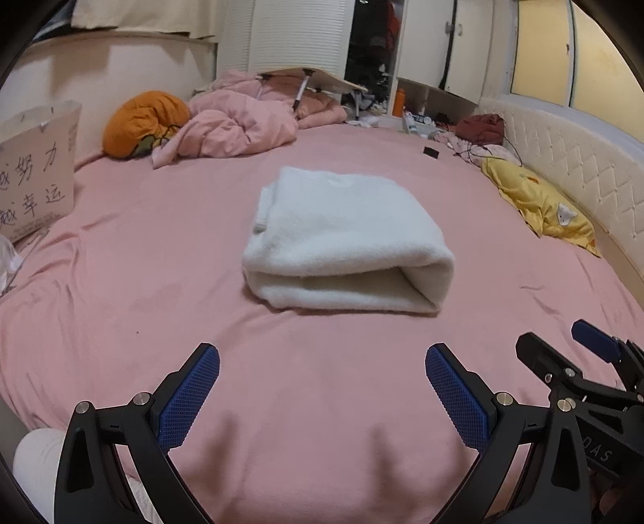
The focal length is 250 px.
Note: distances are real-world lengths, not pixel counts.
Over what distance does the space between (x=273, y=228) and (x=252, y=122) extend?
553 mm

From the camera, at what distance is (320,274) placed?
0.234m

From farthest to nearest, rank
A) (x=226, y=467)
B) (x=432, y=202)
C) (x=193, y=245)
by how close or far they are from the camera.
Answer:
(x=432, y=202) → (x=193, y=245) → (x=226, y=467)

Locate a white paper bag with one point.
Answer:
(38, 169)

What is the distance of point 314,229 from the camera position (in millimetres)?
243

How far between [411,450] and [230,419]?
136 mm

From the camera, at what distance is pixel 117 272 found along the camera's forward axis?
0.766 ft

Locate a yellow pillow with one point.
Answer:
[539,206]

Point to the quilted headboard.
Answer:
[572, 161]

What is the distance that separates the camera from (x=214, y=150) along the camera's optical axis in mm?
577

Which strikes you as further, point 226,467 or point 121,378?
point 121,378

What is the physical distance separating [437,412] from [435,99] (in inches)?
81.50

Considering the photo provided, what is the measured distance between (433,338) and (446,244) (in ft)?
0.660

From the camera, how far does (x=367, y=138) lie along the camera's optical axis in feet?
3.219

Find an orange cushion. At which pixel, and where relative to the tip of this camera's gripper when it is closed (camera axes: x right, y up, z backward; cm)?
(141, 121), offset (-57.0, 51.8, -38.5)

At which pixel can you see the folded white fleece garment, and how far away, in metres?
(346, 238), 0.236 metres

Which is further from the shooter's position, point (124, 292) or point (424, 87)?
point (424, 87)

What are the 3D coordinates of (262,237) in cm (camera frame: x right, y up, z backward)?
(-5.6, 3.6, -23.2)

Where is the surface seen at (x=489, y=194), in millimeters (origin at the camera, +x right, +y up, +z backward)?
(563, 267, -661)

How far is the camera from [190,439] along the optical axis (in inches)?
5.09

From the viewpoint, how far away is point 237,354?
0.191 metres

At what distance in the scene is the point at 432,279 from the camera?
23.7 centimetres

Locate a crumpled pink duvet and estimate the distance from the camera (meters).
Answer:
(238, 121), 0.612 meters
